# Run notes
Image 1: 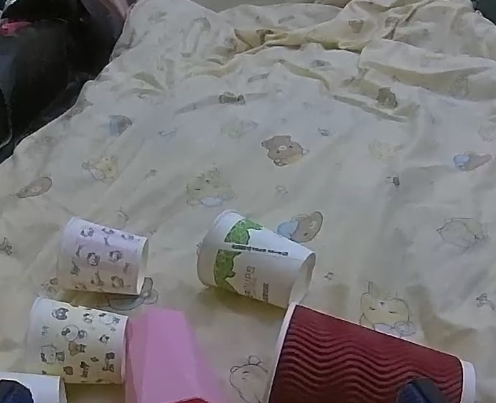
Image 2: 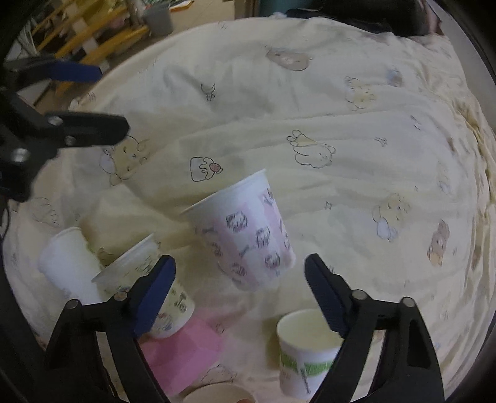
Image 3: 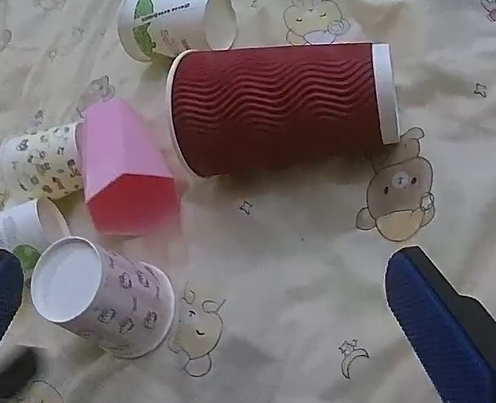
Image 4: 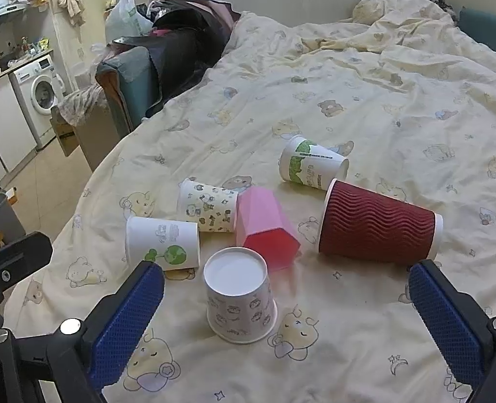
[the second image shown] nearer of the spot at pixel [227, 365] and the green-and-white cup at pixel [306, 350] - The green-and-white cup at pixel [306, 350].
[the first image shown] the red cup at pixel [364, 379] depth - 233 millimetres.
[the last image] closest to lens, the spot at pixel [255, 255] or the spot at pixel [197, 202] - The spot at pixel [255, 255].
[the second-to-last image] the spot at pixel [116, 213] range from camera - 292 millimetres.
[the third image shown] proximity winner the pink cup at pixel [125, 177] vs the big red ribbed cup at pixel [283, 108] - The big red ribbed cup.
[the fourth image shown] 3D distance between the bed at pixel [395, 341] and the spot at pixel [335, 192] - 160 millimetres.
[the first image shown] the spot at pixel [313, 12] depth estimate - 1250 millimetres.
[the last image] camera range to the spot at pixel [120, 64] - 613 millimetres.
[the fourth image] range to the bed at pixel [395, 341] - 222 millimetres.
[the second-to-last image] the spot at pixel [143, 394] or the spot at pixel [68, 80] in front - The spot at pixel [143, 394].
